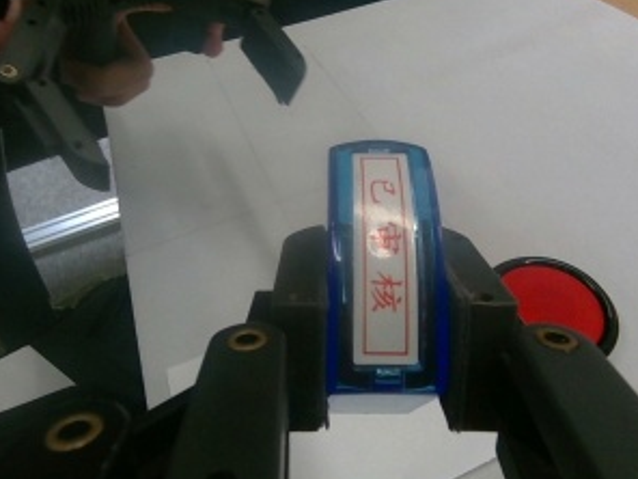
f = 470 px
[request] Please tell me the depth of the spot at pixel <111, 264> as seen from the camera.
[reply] roughly 123.1 cm
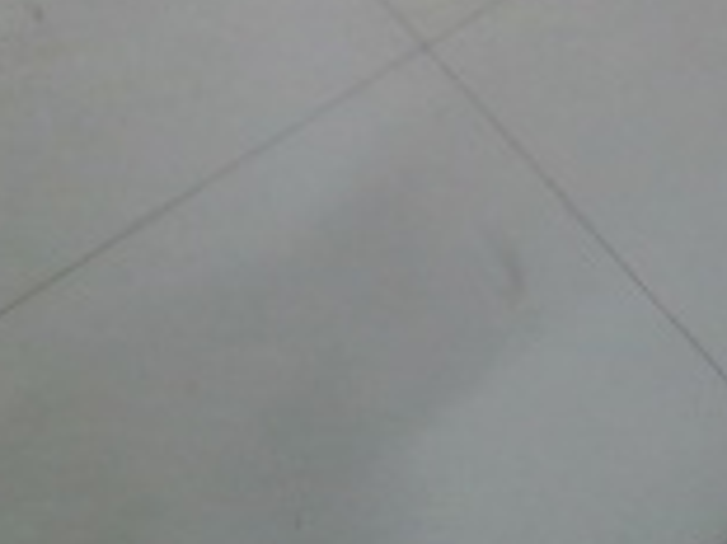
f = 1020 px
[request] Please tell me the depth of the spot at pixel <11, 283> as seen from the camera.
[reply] roughly 17.6 cm
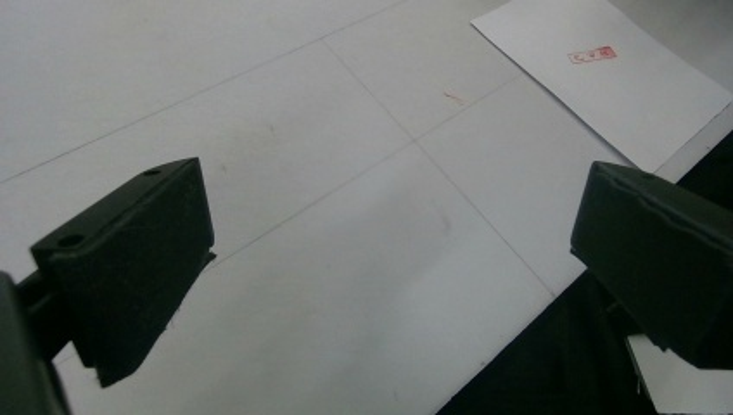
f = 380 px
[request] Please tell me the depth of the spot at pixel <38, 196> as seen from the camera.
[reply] roughly 17.4 cm
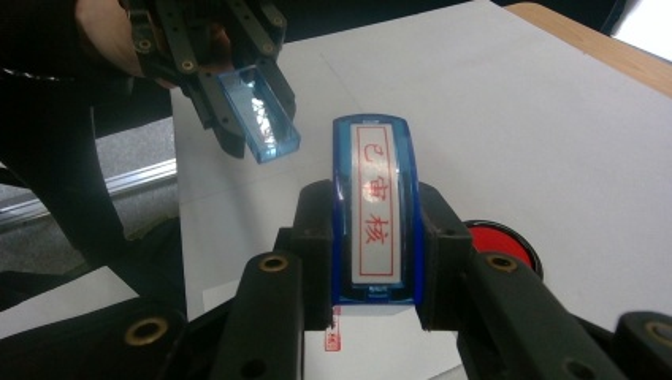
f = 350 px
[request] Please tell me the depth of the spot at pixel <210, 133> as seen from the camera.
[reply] roughly 36.8 cm
